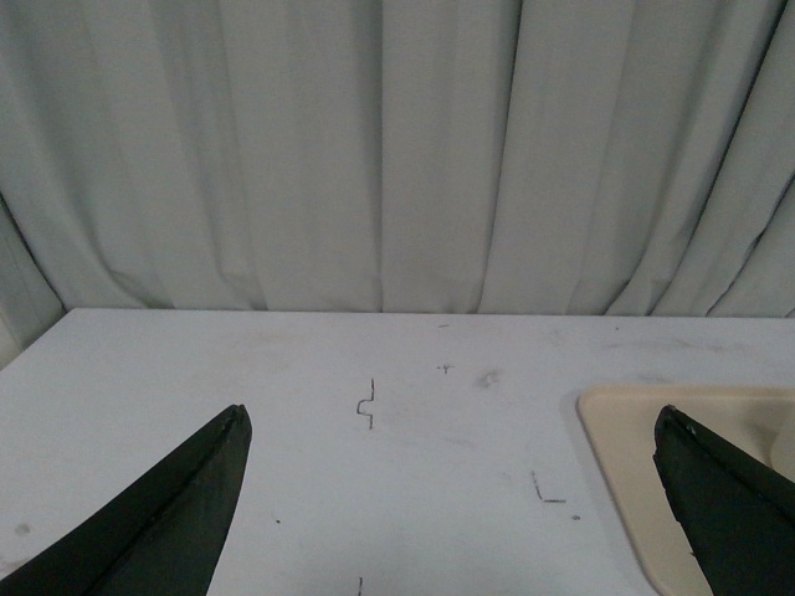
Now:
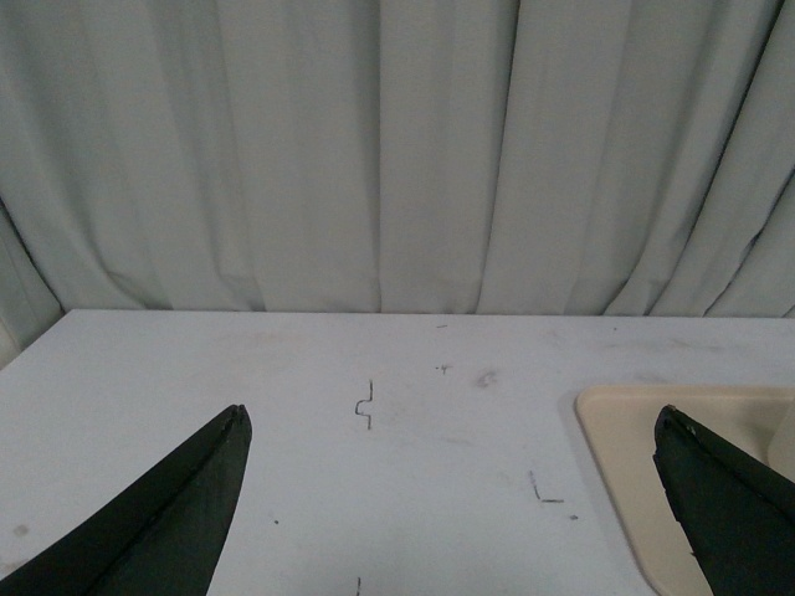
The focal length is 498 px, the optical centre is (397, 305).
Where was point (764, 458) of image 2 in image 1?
[766, 458]
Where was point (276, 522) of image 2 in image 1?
[277, 521]
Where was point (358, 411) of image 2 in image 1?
[360, 411]
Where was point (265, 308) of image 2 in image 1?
[266, 307]
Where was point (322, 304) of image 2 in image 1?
[323, 304]
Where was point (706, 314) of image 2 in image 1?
[708, 314]
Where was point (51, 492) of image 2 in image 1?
[53, 491]
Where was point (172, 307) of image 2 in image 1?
[173, 306]
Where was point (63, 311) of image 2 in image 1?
[65, 309]
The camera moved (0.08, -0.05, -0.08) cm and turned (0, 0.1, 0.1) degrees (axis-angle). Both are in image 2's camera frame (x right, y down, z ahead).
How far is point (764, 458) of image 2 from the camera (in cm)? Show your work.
In image 1: (766, 458)
Lens distortion: small
Corrected for the turn = (766, 458) rotated by (0, -0.1, -0.1) degrees = (765, 457)
Disparity in x = 765 − 764 = 1 px, too small to triangulate
Depth by eye ≈ 42.3 cm
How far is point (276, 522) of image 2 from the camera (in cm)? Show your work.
In image 1: (277, 521)
Lens distortion: small
Corrected for the turn = (277, 521) rotated by (0, -0.1, -0.1) degrees = (276, 521)
Disparity in y = 521 − 522 = -1 px, too small to triangulate
Depth by eye ≈ 37.1 cm
